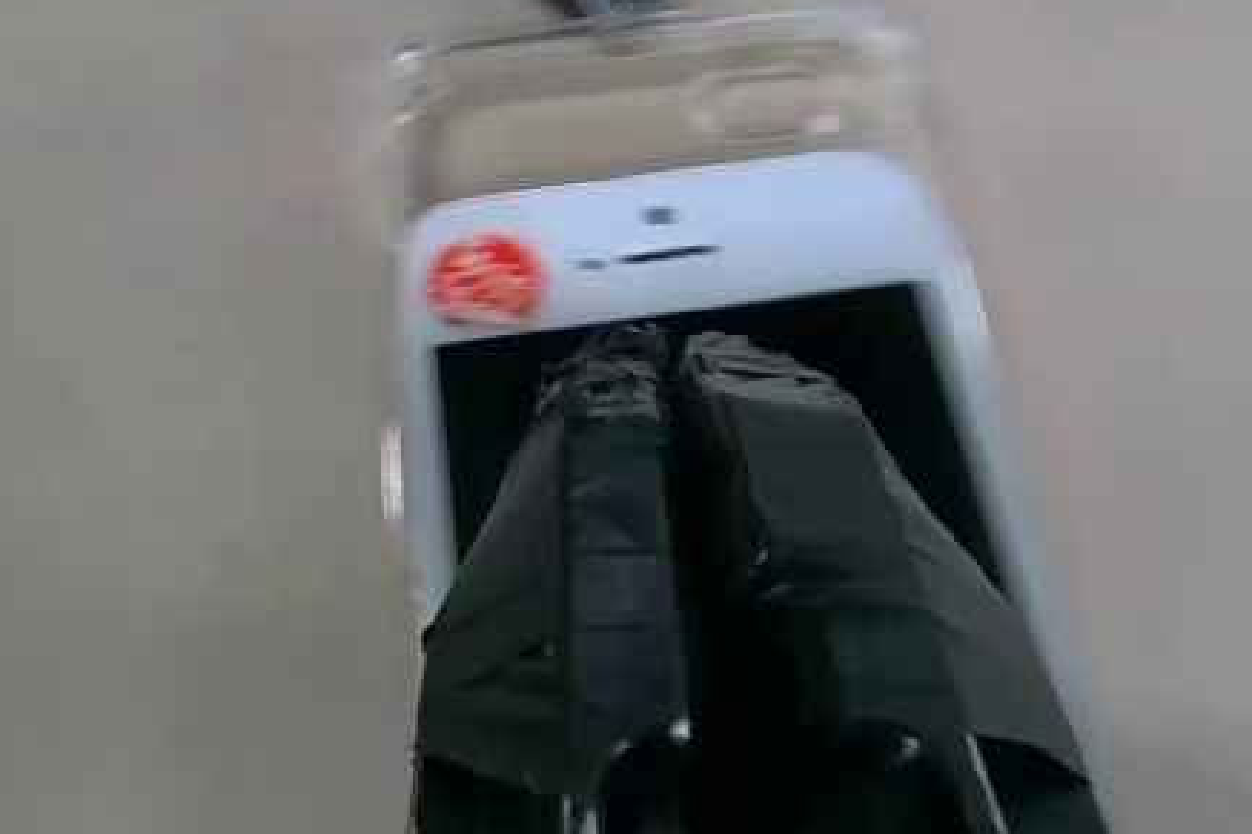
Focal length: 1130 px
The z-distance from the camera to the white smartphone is 0.114 m.
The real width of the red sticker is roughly 0.011 m.
